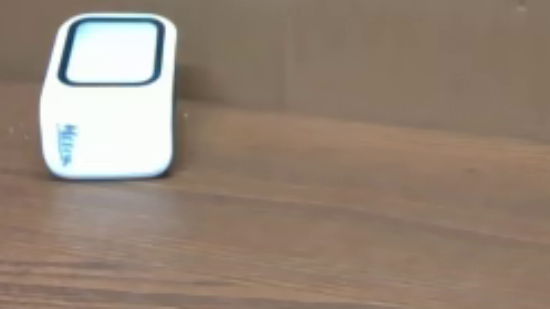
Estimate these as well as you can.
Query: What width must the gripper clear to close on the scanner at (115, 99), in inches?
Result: 3.5 inches
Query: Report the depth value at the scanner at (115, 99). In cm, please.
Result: 50.6 centimetres
